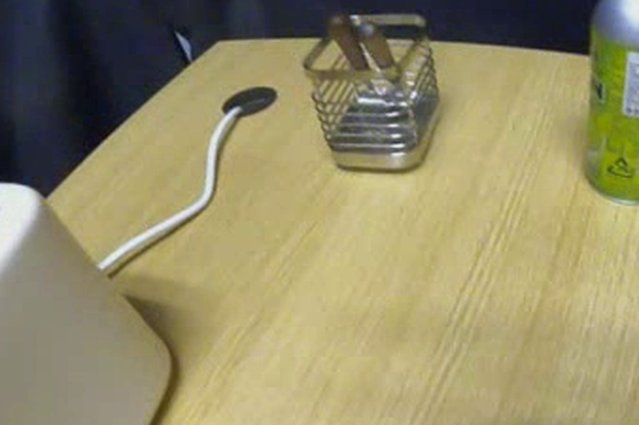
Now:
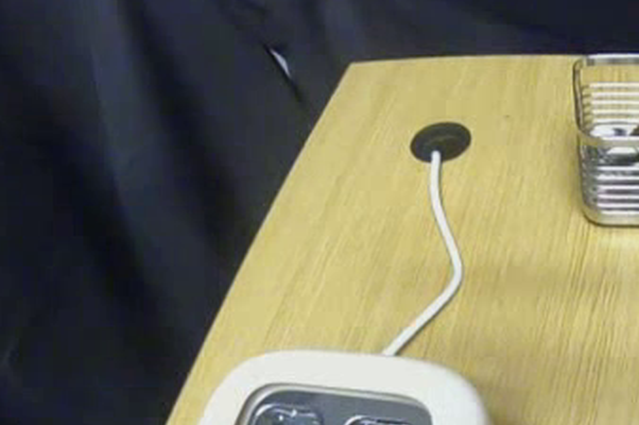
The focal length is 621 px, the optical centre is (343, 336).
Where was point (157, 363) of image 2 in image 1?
hidden
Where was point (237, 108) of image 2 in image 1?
[136, 79]
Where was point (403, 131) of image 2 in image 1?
[226, 92]
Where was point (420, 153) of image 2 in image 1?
[226, 109]
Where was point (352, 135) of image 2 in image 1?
[185, 95]
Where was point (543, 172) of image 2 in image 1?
[322, 129]
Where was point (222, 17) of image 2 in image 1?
out of view
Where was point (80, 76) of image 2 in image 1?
[2, 33]
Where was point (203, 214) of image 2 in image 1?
hidden
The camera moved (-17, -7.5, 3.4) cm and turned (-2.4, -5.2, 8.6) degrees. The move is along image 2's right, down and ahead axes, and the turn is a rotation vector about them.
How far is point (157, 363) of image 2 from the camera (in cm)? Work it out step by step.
Match in image 1: hidden, so can't triangulate
Estimated depth ≈ 94.6 cm
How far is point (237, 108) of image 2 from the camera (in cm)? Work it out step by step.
Match in image 1: (136, 79)
Lens distortion: too large to triangulate
Estimated depth ≈ 88.9 cm
